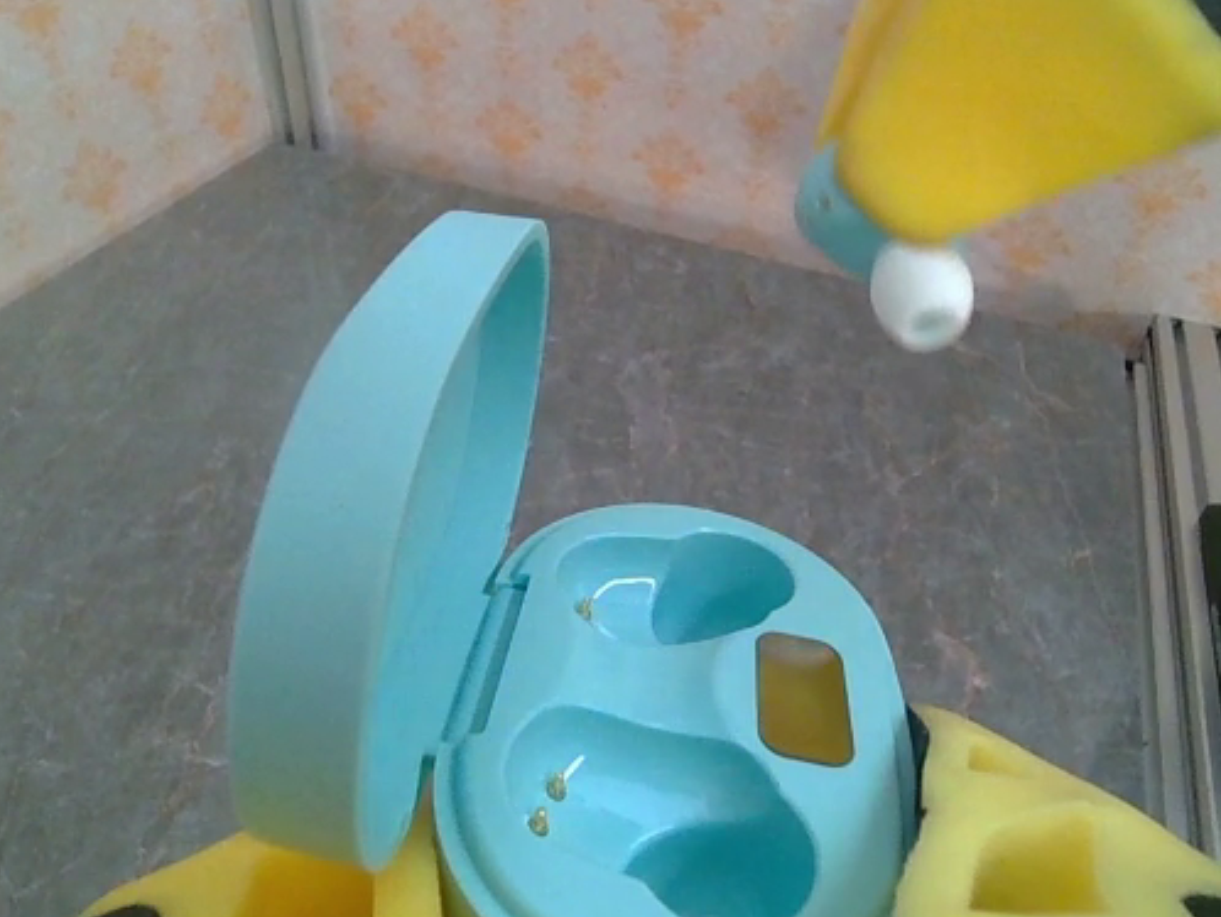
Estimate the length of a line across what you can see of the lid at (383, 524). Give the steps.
True size ~ 4.8 cm
Edge pixels: (292, 844), (472, 215)
Size in the image = sqrt((472 - 292)**2 + (844 - 215)**2) = 654 px
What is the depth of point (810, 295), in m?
0.700
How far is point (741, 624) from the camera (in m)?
0.108
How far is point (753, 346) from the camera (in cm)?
64.5
